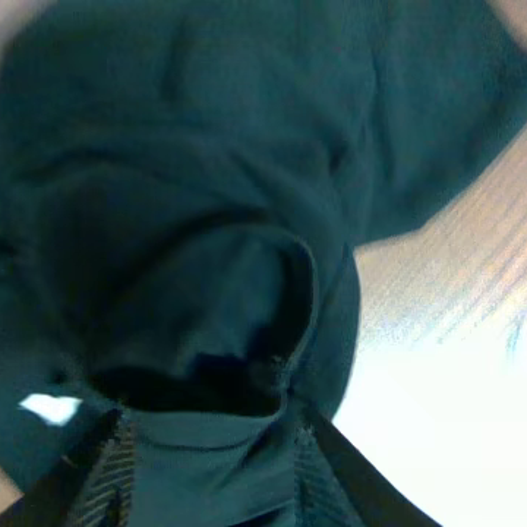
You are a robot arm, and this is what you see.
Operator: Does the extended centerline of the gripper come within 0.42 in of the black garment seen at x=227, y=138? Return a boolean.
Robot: false
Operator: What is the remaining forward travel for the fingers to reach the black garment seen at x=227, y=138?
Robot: 185 mm.
